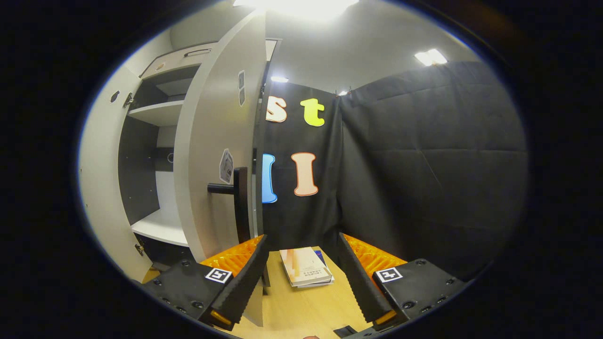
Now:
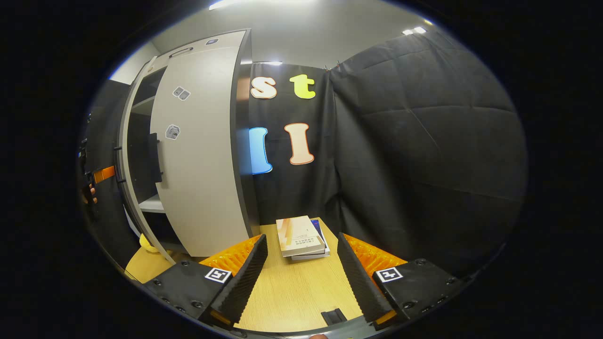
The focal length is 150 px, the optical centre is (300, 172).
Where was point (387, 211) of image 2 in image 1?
[386, 243]
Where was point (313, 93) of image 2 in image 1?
[322, 121]
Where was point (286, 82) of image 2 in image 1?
[296, 105]
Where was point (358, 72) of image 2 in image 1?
[371, 103]
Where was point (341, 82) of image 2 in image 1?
[351, 111]
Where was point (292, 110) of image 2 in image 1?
[300, 138]
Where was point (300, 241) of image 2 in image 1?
[309, 273]
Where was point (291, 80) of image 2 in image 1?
[302, 103]
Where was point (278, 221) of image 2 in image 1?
[282, 251]
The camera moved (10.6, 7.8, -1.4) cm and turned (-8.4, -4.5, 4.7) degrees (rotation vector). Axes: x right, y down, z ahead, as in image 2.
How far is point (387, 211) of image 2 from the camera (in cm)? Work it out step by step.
In image 1: (386, 243)
Lens distortion: too large to triangulate
Depth ≈ 71.8 cm
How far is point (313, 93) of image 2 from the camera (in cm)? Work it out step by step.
In image 1: (322, 121)
Lens distortion: too large to triangulate
Depth ≈ 99.6 cm
